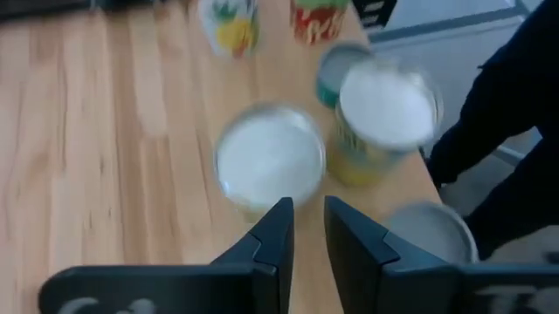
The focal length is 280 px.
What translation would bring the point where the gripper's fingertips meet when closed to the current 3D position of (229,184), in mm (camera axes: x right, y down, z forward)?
(-41, -5, 53)

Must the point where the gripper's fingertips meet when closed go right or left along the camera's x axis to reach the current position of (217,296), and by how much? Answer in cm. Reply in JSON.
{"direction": "left", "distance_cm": 1.8}

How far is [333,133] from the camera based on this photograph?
0.221 meters

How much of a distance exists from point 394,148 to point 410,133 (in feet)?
0.050

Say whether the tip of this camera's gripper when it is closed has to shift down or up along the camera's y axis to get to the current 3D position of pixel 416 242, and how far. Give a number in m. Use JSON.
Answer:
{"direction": "down", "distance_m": 0.039}

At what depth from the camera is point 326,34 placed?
12.16 inches

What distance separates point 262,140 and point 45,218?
402 mm

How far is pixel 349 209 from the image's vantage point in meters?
0.092

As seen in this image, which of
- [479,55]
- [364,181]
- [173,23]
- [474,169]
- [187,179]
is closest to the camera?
[364,181]

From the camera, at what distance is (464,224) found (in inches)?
7.70

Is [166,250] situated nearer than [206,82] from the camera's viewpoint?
No

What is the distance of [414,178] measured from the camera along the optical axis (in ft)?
0.872

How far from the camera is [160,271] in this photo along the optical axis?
0.035m

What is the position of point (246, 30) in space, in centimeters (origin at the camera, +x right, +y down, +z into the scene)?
(-3.6, -13.1, 28.6)

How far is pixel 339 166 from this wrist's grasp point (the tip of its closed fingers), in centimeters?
13.7

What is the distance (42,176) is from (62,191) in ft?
0.140

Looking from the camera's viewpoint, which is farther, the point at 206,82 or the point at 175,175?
the point at 175,175

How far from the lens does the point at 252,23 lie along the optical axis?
28.4cm

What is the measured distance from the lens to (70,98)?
0.465 metres

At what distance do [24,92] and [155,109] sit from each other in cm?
22.6

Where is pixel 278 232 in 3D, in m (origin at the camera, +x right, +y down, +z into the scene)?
(-0.001, 0.019, 0.074)

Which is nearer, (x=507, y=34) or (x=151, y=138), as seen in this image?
(x=151, y=138)

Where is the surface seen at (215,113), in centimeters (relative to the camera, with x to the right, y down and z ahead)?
(-6.9, -4.8, 29.1)

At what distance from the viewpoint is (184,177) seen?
420 millimetres

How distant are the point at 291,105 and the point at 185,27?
350 mm

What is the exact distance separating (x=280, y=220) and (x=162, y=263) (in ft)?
1.173

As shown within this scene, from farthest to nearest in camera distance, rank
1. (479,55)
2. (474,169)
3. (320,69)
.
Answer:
(479,55), (474,169), (320,69)
